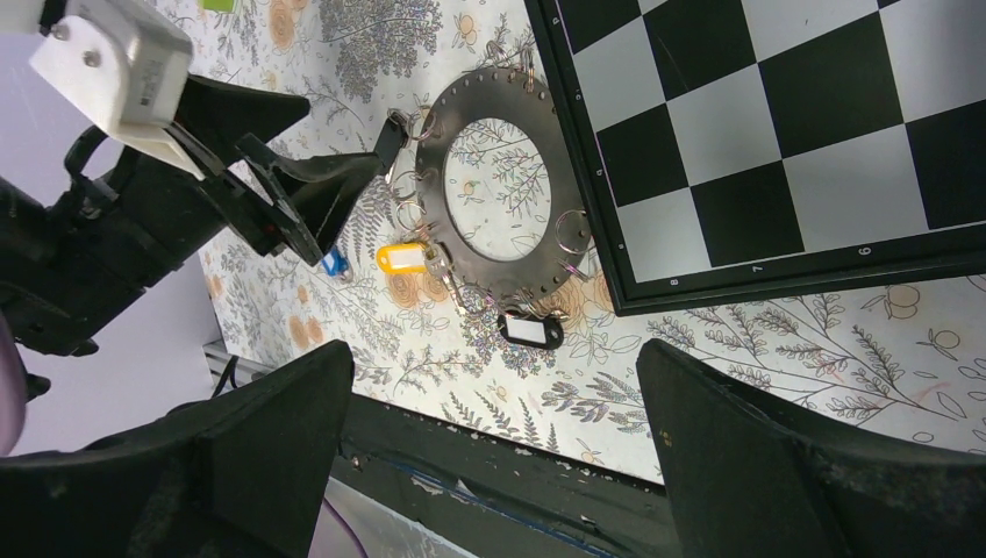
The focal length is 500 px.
- Is it false that the chessboard at 814,140 sits right of the photo's centre?
A: no
B: yes
- A
- Nudging the chessboard at 814,140 so it sits further from the image's vertical centre line means moving it which way, left or right?
A: right
B: left
- A
